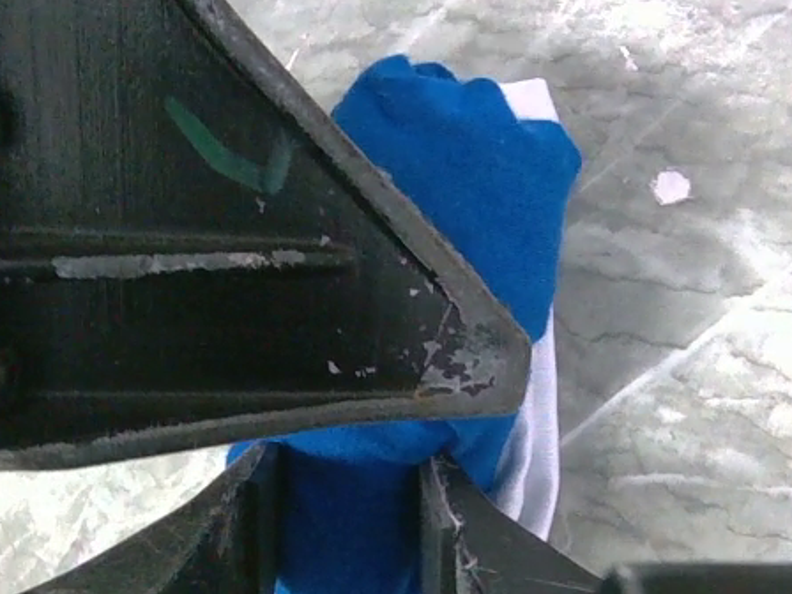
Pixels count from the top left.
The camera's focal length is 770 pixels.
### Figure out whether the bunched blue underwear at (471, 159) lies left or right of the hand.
Right.

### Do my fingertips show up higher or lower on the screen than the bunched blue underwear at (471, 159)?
Lower.

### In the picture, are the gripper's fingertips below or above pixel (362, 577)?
Above.

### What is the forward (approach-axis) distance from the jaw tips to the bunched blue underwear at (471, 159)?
0.025 m.

